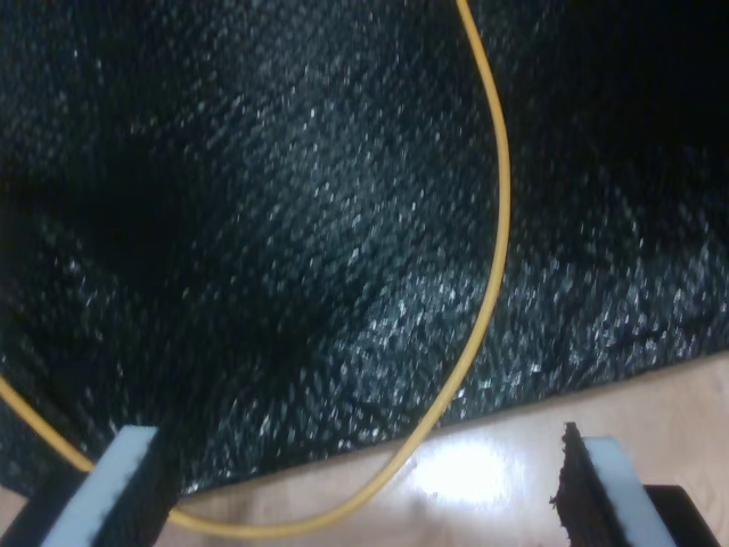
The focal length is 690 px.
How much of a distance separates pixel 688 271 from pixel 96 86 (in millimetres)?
339

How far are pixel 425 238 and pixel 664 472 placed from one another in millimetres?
163

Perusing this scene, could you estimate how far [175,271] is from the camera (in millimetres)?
367

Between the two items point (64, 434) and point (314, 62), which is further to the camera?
point (314, 62)

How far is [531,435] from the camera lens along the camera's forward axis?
34.2 centimetres

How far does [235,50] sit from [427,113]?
118mm

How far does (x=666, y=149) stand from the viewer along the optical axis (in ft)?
1.24

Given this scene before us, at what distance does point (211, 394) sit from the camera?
13.69 inches

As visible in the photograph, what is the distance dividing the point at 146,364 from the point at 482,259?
0.592ft

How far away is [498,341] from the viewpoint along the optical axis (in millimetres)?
352

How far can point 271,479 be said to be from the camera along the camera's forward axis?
338 millimetres

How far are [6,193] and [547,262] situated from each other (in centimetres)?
29.4

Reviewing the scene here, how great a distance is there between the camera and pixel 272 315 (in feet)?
1.18

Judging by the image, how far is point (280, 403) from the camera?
1.135ft

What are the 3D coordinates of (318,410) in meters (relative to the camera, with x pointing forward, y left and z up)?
(0.345, 0.027, -0.070)

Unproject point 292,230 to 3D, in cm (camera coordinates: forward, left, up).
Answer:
(37.2, 4.3, 2.1)

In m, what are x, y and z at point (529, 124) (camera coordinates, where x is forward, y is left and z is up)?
(0.386, -0.087, 0.081)

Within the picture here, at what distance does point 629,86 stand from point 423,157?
12.3 cm

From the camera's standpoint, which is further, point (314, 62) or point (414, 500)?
point (314, 62)

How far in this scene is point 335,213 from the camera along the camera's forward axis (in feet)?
1.23

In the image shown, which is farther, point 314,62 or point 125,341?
point 314,62
